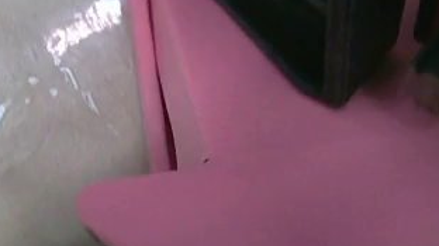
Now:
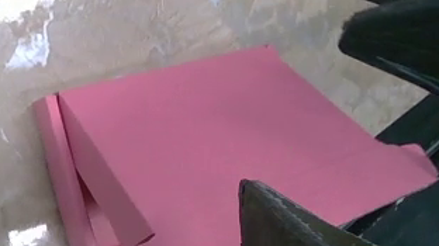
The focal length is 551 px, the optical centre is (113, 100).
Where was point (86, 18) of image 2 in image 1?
out of view
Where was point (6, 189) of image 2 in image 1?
[95, 175]
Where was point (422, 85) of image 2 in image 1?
moved
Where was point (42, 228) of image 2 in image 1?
hidden
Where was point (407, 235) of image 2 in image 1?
out of view
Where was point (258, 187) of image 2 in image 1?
on the gripper
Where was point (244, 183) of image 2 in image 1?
on the gripper
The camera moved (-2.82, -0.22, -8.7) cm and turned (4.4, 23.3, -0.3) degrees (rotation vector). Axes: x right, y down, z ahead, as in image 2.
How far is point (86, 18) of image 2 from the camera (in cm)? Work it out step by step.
In image 1: out of view, so can't triangulate
Estimated depth ≈ 27.3 cm
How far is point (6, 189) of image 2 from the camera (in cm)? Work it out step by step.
In image 1: (95, 175)
Lens distortion: small
Corrected for the turn = (95, 175) rotated by (-4.4, -23.3, 0.3) degrees = (-149, 229)
Parallax in x = -149 − 6 = -155 px
Pixels from centre = -149 − 113 = -262 px
Depth = (focal length × move right − pixels from centre × move ahead) ÷ parallax = (551 × (-2.82) − (-262) × (-8.7)) ÷ (-155) = (-1553.82 − 2279.4) ÷ (-155) = -3833.22 ÷ (-155) = 24.7 cm
